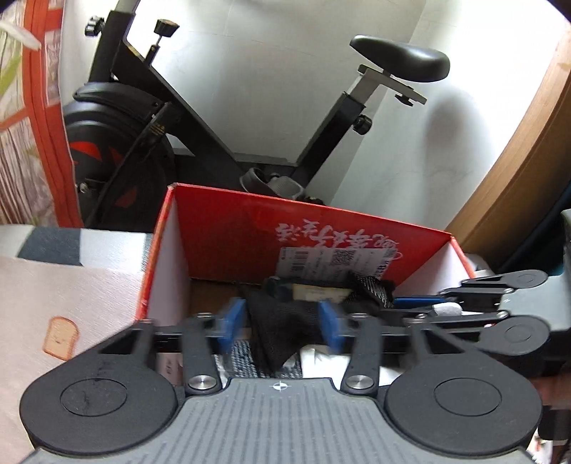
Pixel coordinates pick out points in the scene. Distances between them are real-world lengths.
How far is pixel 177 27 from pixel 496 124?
714 millimetres

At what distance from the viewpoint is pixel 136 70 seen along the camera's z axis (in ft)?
1.403

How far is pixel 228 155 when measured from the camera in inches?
24.87

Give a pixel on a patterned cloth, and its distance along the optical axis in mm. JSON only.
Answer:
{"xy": [71, 303], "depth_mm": 211}

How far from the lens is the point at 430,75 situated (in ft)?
1.405

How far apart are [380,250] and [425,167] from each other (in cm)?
51.8

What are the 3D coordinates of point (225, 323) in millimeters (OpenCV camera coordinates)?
(-23, 33, 101)

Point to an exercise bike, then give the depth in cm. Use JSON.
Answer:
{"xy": [191, 126], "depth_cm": 56.1}

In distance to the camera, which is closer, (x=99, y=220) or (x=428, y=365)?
(x=428, y=365)

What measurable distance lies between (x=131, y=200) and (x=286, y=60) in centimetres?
63.2

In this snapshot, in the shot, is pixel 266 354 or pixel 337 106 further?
pixel 337 106

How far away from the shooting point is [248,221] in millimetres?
220

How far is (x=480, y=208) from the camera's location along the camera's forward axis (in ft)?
1.489

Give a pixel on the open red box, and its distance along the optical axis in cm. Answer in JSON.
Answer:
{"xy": [357, 232], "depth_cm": 24.4}

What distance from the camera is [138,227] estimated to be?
0.725 m

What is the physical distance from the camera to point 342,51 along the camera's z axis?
27.17 inches

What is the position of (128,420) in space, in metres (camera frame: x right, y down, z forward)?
(-0.033, 0.039, 0.041)

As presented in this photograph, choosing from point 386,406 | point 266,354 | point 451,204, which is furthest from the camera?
point 451,204

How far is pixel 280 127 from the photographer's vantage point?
0.881 m

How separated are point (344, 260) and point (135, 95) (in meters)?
0.548
